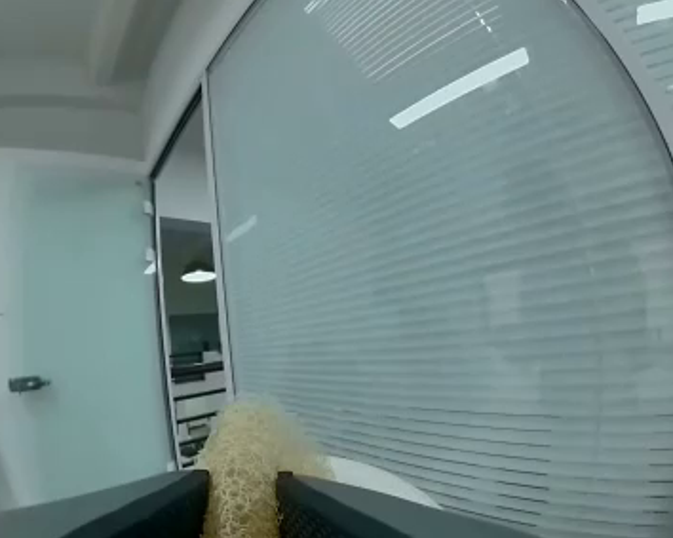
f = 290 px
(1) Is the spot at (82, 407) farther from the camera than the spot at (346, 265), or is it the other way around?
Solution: the spot at (82, 407)
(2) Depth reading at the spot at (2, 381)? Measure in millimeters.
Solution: 757mm
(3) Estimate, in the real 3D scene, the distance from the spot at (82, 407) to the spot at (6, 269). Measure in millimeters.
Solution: 948mm
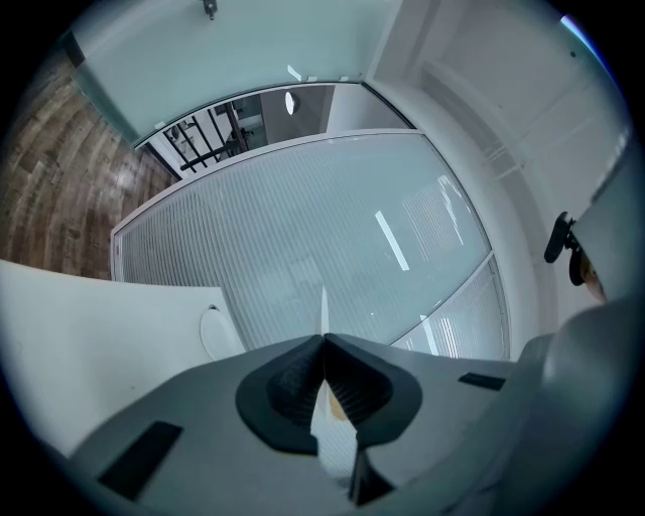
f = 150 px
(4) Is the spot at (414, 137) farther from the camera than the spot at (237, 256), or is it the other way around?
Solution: the spot at (414, 137)
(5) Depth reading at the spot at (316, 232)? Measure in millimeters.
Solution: 631mm
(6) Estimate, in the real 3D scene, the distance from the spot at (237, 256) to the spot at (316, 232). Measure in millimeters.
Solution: 342mm
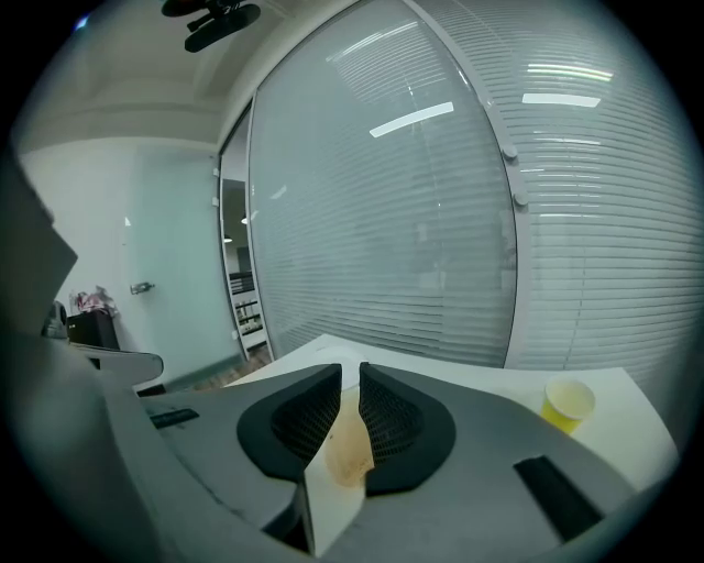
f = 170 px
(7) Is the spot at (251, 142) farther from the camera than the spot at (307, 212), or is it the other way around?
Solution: the spot at (251, 142)
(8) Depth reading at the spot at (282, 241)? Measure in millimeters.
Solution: 685mm
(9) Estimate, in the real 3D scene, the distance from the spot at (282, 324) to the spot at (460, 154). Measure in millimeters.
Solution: 960mm
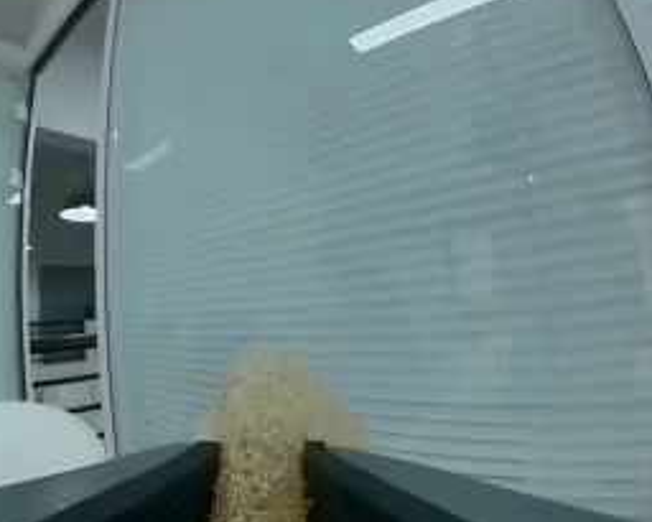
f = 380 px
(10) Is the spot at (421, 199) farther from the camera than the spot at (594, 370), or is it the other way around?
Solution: the spot at (421, 199)
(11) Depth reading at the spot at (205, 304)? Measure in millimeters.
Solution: 680mm
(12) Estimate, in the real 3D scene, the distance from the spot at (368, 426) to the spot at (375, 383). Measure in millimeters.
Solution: 63mm
